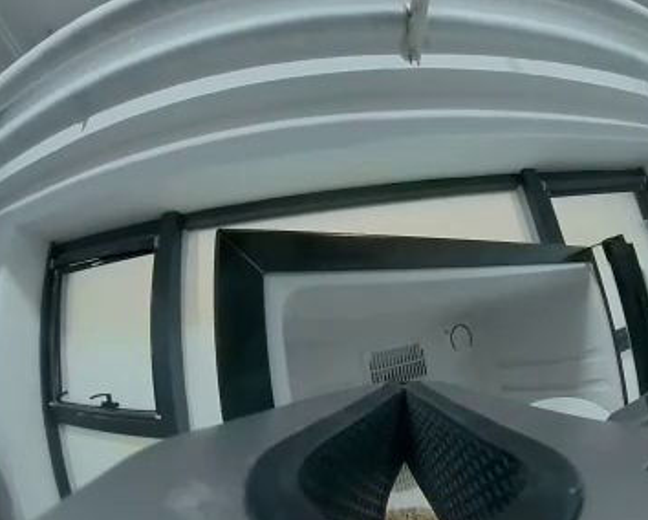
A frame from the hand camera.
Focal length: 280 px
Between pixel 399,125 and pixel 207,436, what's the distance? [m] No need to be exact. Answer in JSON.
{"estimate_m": 1.02}
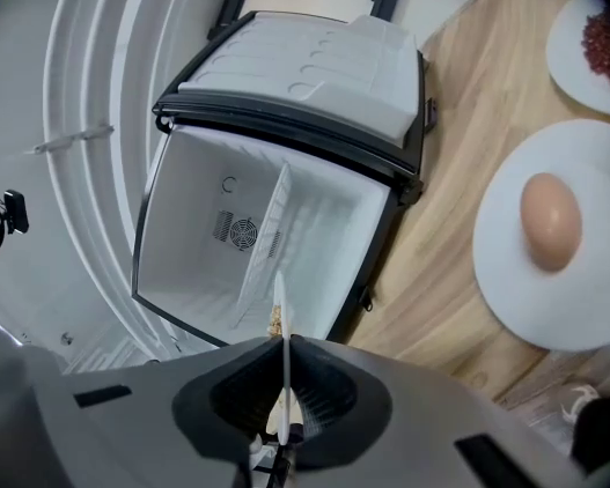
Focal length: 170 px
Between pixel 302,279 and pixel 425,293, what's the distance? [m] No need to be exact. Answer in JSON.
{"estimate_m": 0.35}
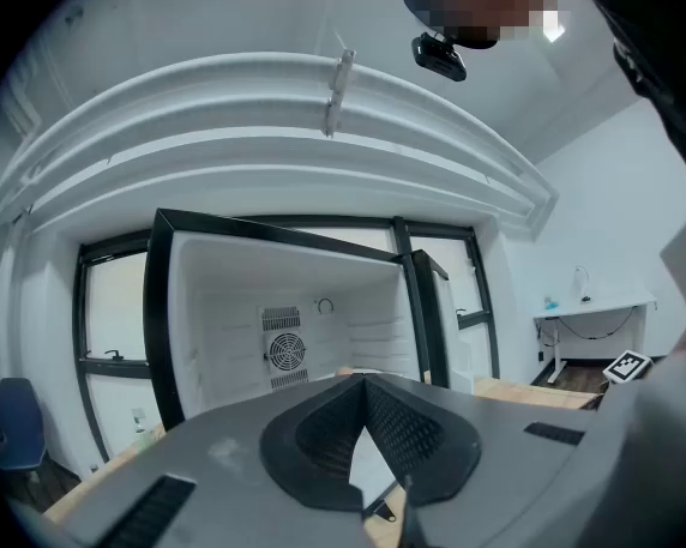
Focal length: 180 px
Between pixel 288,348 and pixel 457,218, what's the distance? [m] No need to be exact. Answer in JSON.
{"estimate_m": 1.64}
